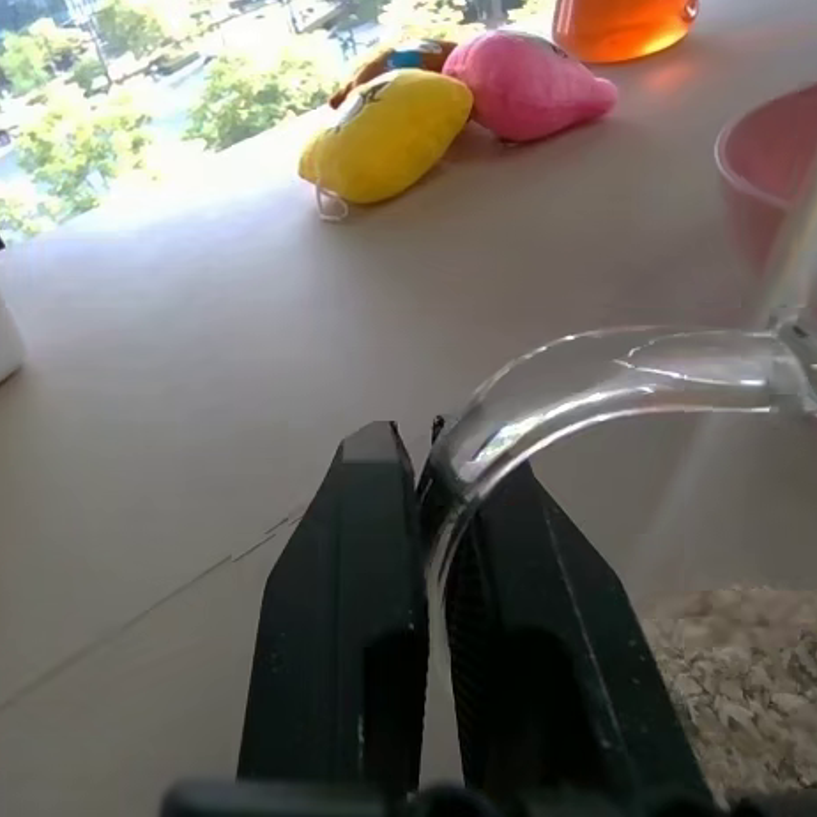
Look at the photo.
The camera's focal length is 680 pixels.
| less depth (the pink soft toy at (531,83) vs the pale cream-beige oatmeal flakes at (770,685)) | pale cream-beige oatmeal flakes |
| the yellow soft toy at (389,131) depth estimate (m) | 0.359 |
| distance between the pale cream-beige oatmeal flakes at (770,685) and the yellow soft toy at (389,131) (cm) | 31.0 |
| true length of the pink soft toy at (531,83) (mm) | 82 |
